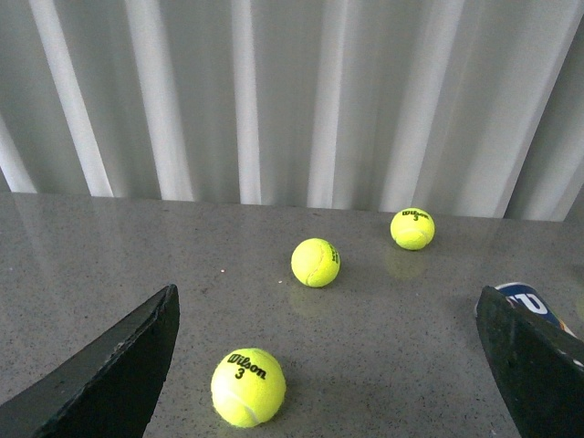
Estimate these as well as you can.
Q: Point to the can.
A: x=529, y=299
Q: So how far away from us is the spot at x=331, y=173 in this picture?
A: around 660mm
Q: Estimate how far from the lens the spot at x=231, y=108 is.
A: around 613mm
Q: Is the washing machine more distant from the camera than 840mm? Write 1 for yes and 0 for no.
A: no washing machine in view
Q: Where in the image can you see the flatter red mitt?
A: not in this picture
